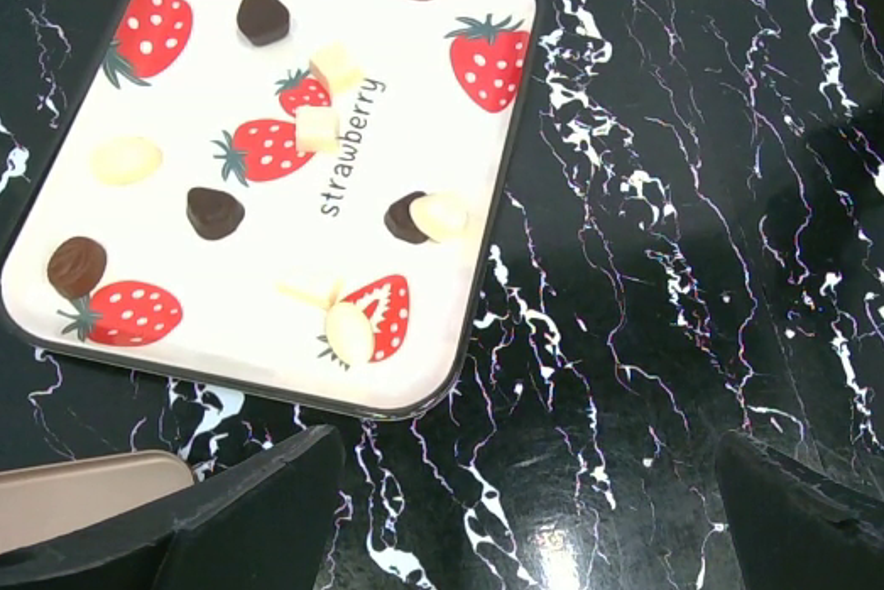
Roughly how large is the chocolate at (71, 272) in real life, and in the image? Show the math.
Physical size ≈ 3.4 cm
Edge pixels: (57, 289), (97, 243)
Apparent size = √((97 − 57)² + (289 − 243)²) = 61 px
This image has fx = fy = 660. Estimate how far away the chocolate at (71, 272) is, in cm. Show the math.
Distance from the camera = focal length × physical size / apparent size = 660 × 3.4 / 61 = 36.8 cm
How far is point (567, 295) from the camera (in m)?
0.426
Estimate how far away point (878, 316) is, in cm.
45.7
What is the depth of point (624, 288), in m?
0.433
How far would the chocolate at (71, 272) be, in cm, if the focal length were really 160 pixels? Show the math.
Distance from the camera = focal length × physical size / apparent size = 160 × 3.4 / 61 = 8.9 cm
